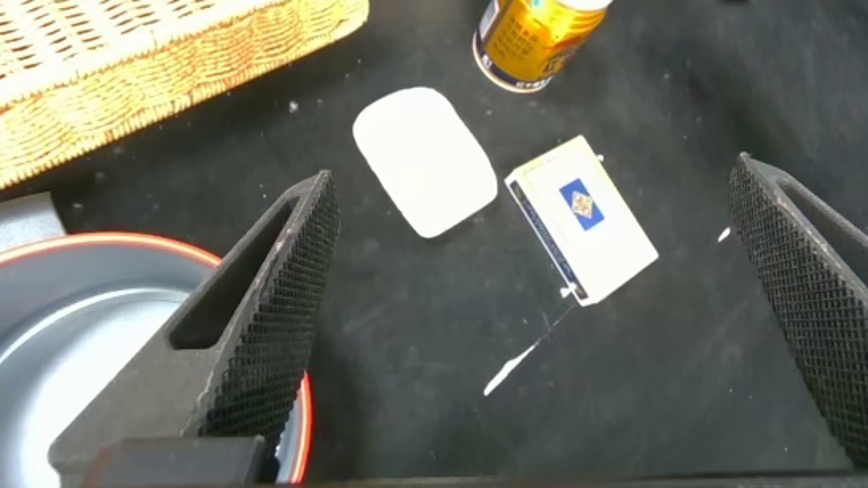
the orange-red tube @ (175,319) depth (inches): No orange-red tube in view
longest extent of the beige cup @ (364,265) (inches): Not in frame
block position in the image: (426,160)
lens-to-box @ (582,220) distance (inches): 12.8
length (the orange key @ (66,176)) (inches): No orange key in this image
